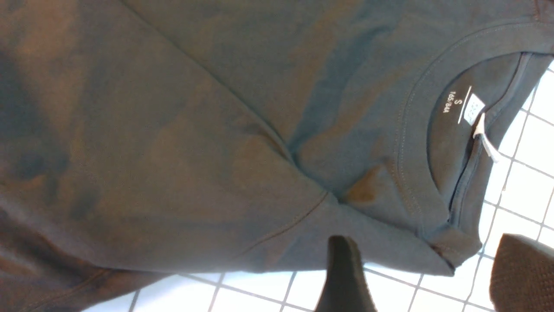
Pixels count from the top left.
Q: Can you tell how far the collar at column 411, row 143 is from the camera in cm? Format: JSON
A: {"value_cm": 28.7}
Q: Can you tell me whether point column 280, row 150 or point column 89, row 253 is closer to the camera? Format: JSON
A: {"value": "point column 89, row 253"}
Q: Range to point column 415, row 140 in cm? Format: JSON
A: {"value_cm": 28.8}
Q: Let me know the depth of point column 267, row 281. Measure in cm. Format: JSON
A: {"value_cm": 27.0}
